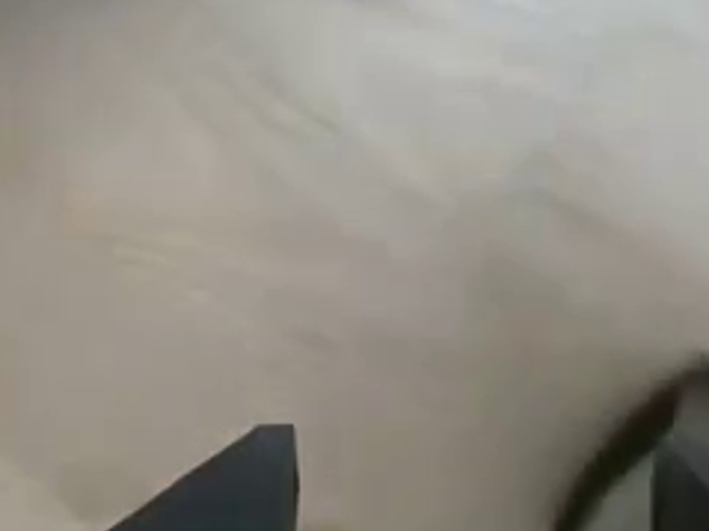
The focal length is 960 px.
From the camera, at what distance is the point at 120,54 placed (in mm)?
196

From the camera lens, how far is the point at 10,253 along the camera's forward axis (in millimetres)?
201

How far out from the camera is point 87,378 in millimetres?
199

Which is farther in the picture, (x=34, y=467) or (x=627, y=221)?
(x=34, y=467)

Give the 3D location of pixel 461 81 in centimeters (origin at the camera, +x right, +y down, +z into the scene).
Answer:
(2.1, -3.5, 18.4)

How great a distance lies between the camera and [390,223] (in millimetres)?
187

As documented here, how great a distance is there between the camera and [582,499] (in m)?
0.18

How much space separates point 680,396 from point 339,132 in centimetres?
8.2

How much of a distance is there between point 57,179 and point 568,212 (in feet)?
0.34

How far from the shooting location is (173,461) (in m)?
0.20

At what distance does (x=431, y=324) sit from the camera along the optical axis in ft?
0.61

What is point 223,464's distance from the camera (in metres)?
0.09

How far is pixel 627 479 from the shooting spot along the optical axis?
7.04 inches

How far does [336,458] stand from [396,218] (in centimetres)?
4.9

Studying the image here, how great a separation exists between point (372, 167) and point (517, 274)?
0.04 metres

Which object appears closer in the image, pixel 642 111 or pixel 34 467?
pixel 642 111

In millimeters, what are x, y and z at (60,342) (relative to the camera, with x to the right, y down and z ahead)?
(-60, 16, 200)

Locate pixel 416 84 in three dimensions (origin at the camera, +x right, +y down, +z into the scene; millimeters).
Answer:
(12, -34, 185)

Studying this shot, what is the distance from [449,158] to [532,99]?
1.9 cm

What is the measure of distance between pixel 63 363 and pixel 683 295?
0.12m
